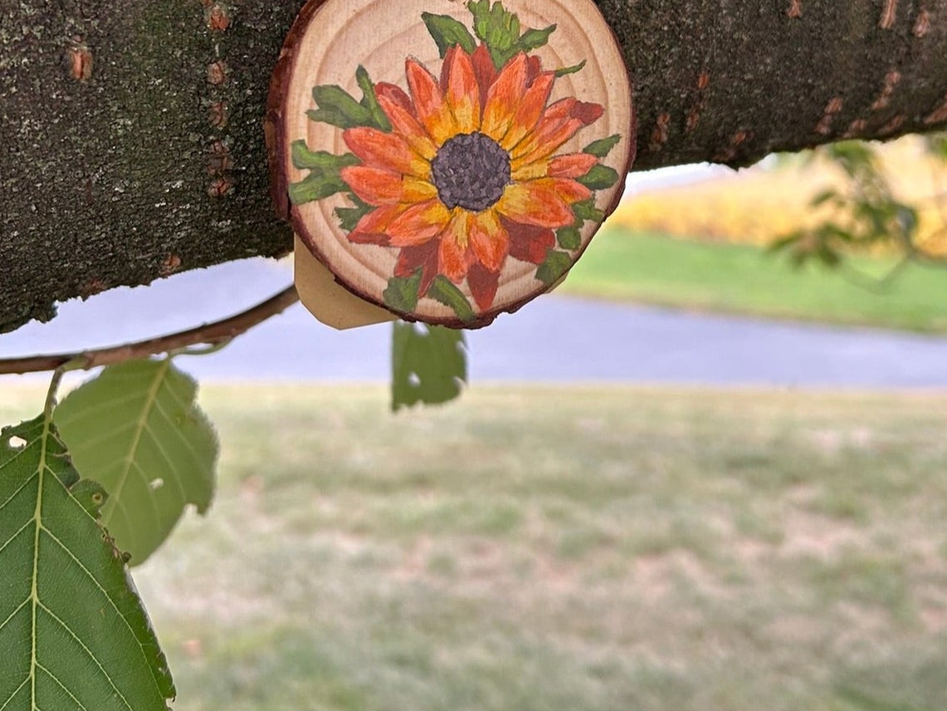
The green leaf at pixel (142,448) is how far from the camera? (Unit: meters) 0.50 m
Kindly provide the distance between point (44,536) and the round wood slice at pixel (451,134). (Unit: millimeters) 120 mm
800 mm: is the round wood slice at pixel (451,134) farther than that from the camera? no
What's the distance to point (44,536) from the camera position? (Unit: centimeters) 39 cm
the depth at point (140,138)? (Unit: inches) 14 in
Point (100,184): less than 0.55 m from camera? yes
